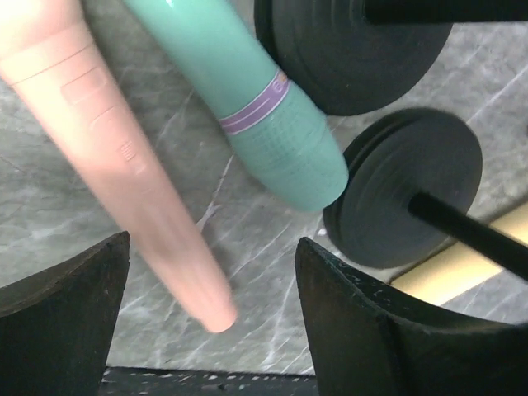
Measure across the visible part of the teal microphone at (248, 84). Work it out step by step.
True size ≈ 3.4 cm
Endpoints: (212, 113), (275, 64)
Size in the image = √((275 - 212)² + (113 - 64)²) = 80 px
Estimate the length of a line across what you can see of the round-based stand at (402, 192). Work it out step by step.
True size ≈ 11.2 cm
Endpoints: (377, 267), (432, 109)
Size in the image = √((432 - 377)² + (267 - 109)²) = 167 px
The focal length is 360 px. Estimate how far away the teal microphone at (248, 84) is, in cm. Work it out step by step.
Distance = focal length × true size / size in the image = 360 × 3.4 / 80 = 15.3 cm
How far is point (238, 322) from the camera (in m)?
0.258
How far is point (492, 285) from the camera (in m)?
0.334
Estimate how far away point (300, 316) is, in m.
0.274
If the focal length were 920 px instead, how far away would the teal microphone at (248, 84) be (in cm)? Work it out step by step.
Distance = focal length × true size / size in the image = 920 × 3.4 / 80 = 39.1 cm
